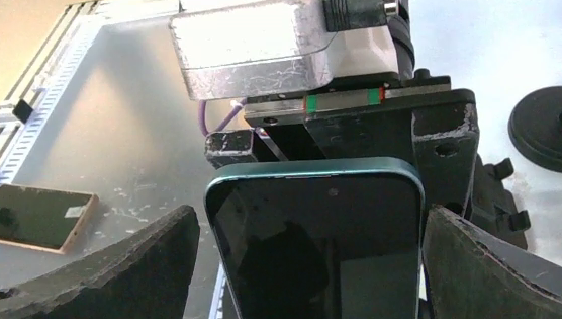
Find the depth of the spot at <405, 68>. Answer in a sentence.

I'd say 19.3 cm.

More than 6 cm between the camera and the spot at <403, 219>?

Yep.

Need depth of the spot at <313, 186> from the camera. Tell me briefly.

Roughly 13.6 cm from the viewpoint.

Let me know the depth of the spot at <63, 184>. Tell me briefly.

Somewhere near 59.3 cm.

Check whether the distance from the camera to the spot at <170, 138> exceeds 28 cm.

Yep.

